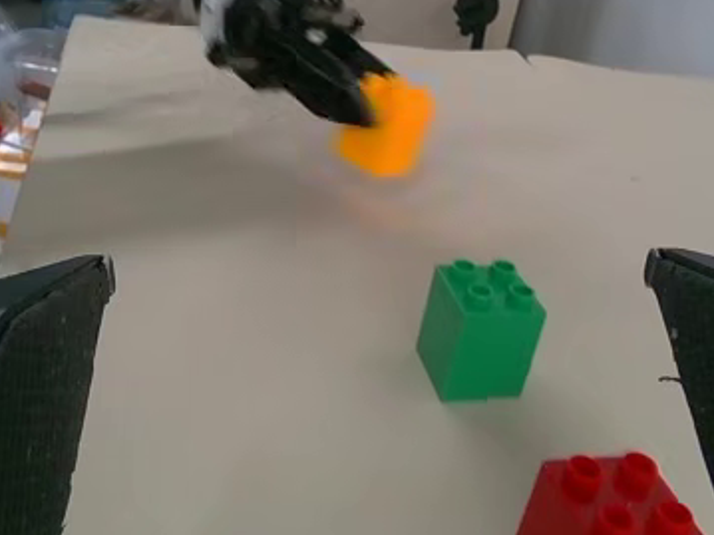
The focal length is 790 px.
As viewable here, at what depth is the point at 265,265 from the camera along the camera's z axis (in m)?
0.343

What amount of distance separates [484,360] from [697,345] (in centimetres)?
18.6

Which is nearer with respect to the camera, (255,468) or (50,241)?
(255,468)

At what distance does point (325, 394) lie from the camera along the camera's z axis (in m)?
0.279

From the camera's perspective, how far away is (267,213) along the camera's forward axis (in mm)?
383

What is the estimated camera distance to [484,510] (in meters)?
0.243

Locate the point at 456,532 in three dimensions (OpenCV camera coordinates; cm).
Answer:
(2.9, 7.7, 23.3)

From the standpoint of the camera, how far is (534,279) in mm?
367

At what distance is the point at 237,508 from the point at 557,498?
0.089 m

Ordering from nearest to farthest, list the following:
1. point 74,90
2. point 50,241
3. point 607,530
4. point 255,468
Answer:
1. point 607,530
2. point 255,468
3. point 50,241
4. point 74,90

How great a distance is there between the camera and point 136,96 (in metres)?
0.495

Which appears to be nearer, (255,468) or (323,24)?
(255,468)

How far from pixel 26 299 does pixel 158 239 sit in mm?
276

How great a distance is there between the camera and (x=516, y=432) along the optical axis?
27.8cm

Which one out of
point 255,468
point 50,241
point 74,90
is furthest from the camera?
point 74,90

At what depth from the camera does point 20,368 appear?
0.243ft

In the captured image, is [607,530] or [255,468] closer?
[607,530]

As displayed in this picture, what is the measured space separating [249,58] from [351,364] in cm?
18.3

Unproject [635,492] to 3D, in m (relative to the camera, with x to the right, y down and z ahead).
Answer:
(0.069, 0.056, 0.200)

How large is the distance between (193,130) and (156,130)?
22 mm

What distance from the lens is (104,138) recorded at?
0.435 m

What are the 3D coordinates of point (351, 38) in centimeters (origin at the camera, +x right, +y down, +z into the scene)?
(-0.3, -12.0, 40.3)

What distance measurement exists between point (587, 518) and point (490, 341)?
8.9 centimetres
